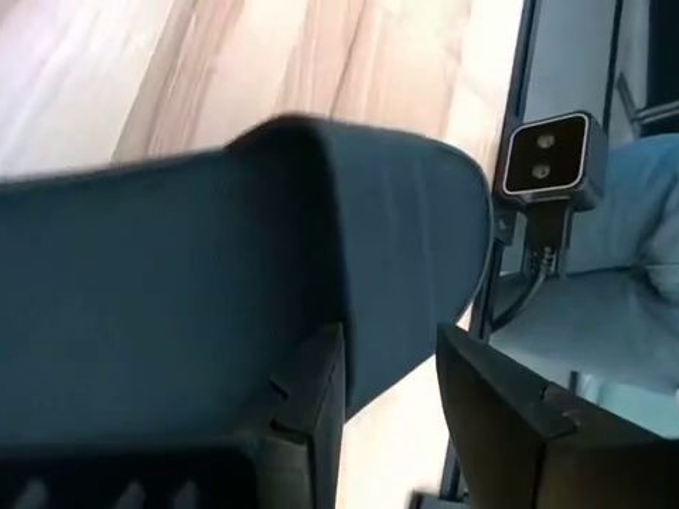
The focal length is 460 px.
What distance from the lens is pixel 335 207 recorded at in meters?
0.141

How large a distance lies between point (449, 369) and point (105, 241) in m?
0.113

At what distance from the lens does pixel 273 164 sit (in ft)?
0.564

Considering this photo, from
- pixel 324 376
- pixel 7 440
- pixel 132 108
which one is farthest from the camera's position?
pixel 132 108

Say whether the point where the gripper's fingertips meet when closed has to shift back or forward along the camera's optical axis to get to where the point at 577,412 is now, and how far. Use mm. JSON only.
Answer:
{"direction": "back", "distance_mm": 45}

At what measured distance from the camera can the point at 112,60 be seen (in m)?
0.152

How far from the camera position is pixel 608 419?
62mm

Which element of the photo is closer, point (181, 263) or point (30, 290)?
point (30, 290)

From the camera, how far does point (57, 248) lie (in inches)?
5.45

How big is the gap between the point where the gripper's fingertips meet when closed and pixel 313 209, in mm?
79

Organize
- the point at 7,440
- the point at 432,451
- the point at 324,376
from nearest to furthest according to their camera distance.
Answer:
the point at 324,376
the point at 7,440
the point at 432,451

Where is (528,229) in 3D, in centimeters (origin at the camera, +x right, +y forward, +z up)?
(10.4, 24.9, 1.4)

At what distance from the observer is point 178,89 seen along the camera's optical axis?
0.164m

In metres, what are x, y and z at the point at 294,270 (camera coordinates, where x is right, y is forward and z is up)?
(-0.017, 0.175, -0.006)

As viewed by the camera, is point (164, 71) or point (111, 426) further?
point (164, 71)

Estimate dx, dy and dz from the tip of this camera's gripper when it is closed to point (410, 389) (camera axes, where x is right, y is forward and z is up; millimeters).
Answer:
(23, 116, -47)

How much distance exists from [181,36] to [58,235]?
8.3cm

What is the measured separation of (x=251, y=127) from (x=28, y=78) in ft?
0.224

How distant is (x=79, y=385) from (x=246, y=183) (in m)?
0.086

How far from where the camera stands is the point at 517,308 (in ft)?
0.830

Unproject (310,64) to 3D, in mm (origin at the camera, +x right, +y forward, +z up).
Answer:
(-12, 199, 82)

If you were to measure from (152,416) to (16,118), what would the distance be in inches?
3.91

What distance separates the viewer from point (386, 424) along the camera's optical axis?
21.4 cm

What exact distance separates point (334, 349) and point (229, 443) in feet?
0.174

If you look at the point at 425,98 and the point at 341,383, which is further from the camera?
the point at 425,98

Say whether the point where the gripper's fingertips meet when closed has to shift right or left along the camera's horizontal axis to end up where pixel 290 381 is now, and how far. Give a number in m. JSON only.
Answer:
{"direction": "left", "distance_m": 0.021}

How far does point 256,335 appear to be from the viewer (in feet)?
0.553
